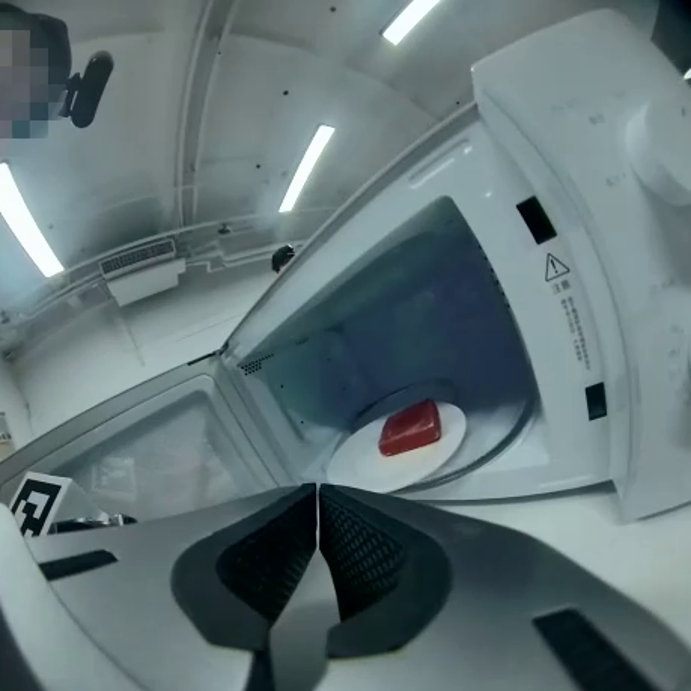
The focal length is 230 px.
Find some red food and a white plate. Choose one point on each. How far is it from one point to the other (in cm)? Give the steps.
Red food: pixel (413, 429), depth: about 19.9 cm
White plate: pixel (360, 456), depth: about 24.3 cm
Difference across the image: about 5.8 cm
Depth difference = 24.3 - 19.9 = 4.4 cm
Straight-line distance = sqrt(difference across the image^2 + depth difference^2) = sqrt(5.8^2 + 4.4^2) = 7.3 cm
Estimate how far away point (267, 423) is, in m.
0.287
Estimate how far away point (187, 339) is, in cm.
303.6
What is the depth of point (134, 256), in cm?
210.8
